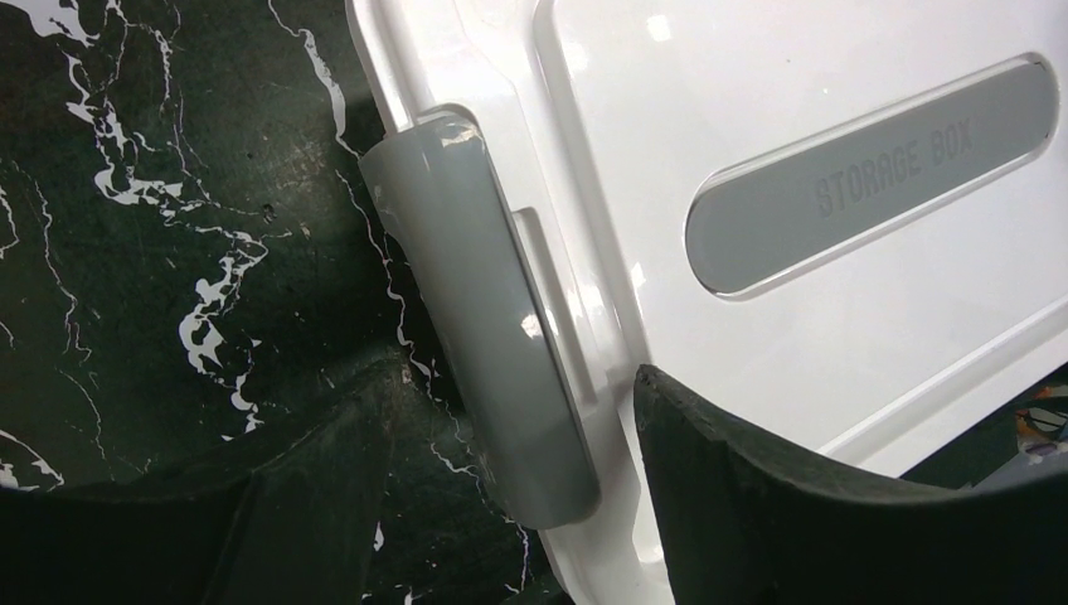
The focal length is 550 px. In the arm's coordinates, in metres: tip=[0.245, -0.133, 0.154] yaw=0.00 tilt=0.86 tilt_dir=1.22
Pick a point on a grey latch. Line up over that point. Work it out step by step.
Grey latch: at (428, 170)
Spot straight below the gripper: (515, 372)
Gap right in the image ~ -0.027 m
Gap up in the image ~ 0.049 m
Image right, in the arm's axes = (cos(yaw), sin(yaw)) = (cos(0.00), sin(0.00)) = (1.000, 0.000)
Image up, in the arm's axes = (-sin(yaw), cos(yaw)) = (0.000, 1.000)
Move = gap right * image right + gap up * image up = -0.027 * (1.000, 0.000) + 0.049 * (0.000, 1.000) = (-0.027, 0.049) m
Goal = tip + move = (0.245, -0.133) + (-0.027, 0.049) = (0.218, -0.084) m
Distance to move = sqrt((-0.027)**2 + 0.049**2) = 0.056 m
Lined up before the move (within 0.02 m)? 0.056 >= 0.02, so no
